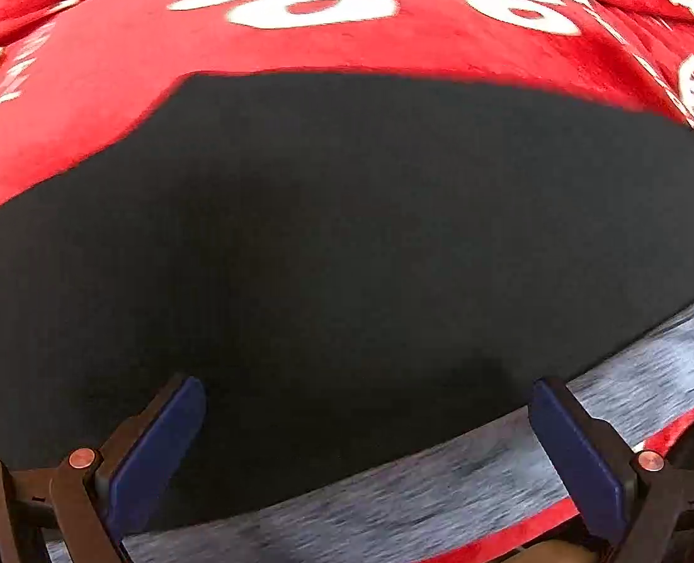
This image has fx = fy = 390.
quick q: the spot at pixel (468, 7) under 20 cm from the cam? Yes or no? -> No
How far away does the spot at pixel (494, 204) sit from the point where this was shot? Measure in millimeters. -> Roughly 150 mm
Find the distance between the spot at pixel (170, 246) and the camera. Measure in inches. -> Roughly 5.4 in
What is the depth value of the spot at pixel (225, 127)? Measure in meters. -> Roughly 0.153 m
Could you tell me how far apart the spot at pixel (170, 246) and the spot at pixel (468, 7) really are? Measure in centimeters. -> Roughly 29.7 cm
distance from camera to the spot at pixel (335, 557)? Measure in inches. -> Roughly 3.8 in
